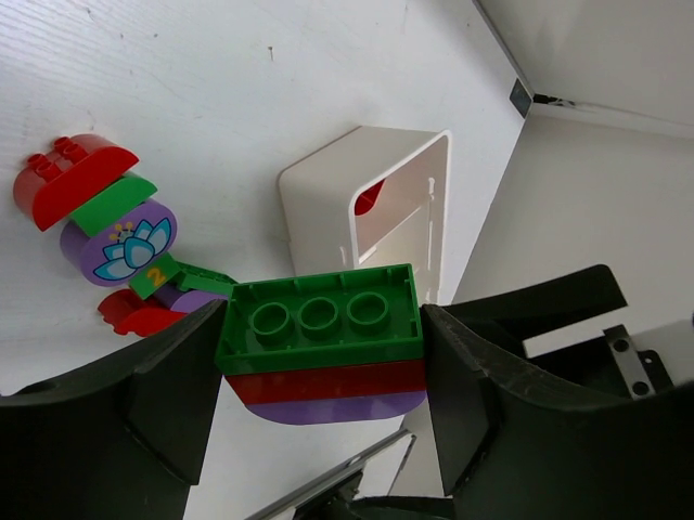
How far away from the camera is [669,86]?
58.5cm

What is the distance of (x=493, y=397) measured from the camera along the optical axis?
8.0cm

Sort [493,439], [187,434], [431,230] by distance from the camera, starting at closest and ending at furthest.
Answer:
[493,439], [187,434], [431,230]

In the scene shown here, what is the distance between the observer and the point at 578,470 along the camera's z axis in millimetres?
55

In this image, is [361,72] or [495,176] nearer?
[361,72]

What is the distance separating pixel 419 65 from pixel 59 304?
408 millimetres

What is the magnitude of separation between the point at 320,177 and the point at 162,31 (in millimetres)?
144

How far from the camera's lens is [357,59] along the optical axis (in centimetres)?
38.7

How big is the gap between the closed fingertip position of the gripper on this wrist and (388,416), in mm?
45

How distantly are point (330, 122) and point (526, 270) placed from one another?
61.6cm

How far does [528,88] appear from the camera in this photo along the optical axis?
0.722 metres

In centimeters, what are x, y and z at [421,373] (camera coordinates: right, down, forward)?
(2.6, 3.4, 13.3)

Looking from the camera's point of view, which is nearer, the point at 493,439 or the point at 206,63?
the point at 493,439

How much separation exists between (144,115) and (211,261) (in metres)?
0.127

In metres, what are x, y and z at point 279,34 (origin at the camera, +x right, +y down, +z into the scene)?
(-0.045, -0.172, 0.316)

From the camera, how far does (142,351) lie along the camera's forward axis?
0.098 meters

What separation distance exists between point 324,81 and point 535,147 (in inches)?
24.98

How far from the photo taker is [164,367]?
0.099 metres

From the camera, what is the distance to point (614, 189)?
0.768 meters

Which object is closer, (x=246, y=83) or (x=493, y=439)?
(x=493, y=439)

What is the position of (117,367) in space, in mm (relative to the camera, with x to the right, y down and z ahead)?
(-46, 21, 87)

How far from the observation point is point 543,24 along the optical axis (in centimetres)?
54.6

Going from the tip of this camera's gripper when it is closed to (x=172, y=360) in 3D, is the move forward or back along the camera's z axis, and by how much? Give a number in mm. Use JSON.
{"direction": "back", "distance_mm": 46}

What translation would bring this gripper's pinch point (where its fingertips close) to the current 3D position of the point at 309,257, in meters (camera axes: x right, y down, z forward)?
(-0.021, -0.023, 0.242)

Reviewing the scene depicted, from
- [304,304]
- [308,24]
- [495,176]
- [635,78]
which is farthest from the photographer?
[495,176]

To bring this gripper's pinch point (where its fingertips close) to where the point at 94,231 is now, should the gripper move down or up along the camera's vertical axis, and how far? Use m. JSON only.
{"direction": "up", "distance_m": 0.035}

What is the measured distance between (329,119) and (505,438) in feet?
1.175
